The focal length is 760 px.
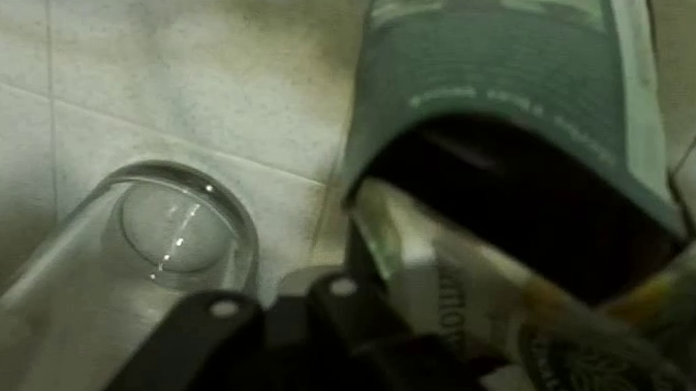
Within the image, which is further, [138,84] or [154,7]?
[138,84]

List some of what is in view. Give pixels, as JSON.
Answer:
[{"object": "box", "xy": [496, 56]}, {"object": "glass", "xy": [77, 318]}]

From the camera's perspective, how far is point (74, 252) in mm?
259

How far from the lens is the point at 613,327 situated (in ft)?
0.465

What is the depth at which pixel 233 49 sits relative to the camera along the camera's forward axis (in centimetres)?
25.3

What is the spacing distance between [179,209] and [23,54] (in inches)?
3.12

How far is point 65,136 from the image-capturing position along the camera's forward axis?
294 millimetres

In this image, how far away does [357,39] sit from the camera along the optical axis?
0.241 meters

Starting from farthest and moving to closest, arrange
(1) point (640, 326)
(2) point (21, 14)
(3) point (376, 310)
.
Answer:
(2) point (21, 14) → (1) point (640, 326) → (3) point (376, 310)

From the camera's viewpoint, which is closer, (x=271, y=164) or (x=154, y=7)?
(x=154, y=7)

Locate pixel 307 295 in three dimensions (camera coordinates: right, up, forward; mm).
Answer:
(-7, -16, 125)

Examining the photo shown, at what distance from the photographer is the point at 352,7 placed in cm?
23.4

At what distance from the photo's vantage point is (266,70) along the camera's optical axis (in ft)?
0.837

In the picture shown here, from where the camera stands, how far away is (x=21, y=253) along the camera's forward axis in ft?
1.130

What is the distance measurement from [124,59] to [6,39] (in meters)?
0.045

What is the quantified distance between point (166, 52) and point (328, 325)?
0.170 metres

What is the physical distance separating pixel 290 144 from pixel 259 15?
5.0 centimetres

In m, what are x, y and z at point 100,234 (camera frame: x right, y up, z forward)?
(-0.090, -0.014, 0.279)
